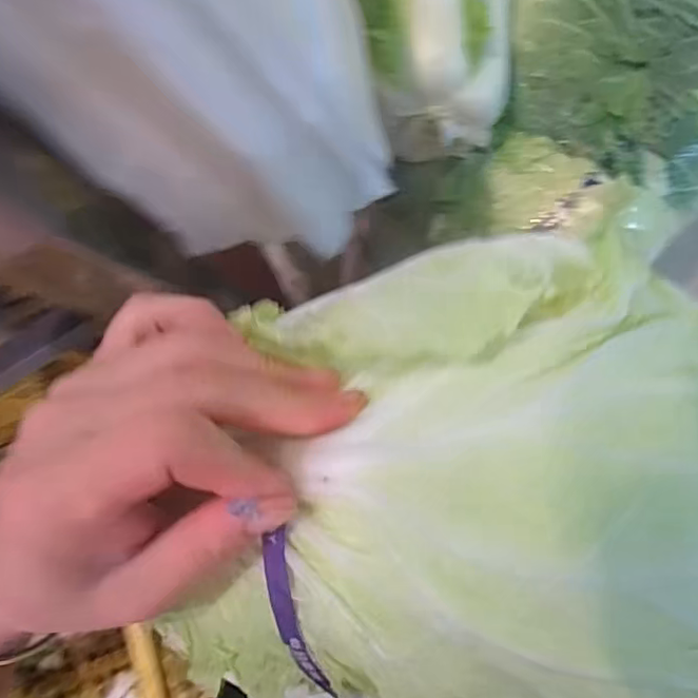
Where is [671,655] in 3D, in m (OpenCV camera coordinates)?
(0.075, 0.071, 0.123)

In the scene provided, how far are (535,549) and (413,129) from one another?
1.673ft

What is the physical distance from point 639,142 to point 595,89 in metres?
0.072

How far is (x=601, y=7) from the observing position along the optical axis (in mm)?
594

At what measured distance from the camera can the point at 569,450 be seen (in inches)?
5.15

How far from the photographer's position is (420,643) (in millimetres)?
150

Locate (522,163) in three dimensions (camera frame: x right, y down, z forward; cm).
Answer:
(18.4, -19.1, 59.9)

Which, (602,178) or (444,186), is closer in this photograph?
(602,178)

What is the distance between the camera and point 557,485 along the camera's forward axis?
0.429 ft

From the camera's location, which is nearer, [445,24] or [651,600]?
[651,600]

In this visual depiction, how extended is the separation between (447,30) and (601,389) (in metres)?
0.500

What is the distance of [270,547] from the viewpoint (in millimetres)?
189

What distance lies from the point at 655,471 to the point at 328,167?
27.9 cm

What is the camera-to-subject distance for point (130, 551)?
183 mm

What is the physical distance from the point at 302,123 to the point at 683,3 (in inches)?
20.23

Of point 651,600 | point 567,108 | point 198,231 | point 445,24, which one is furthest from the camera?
point 567,108

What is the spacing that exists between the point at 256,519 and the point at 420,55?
0.492 meters

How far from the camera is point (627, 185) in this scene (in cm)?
56.0

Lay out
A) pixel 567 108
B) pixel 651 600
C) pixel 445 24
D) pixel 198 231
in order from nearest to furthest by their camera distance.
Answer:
pixel 651 600 < pixel 198 231 < pixel 445 24 < pixel 567 108

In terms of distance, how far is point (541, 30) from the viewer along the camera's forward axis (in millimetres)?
612

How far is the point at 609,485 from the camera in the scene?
129 mm

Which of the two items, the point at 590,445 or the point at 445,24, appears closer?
the point at 590,445

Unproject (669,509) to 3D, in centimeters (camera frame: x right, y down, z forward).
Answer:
(7.6, 3.8, 12.7)
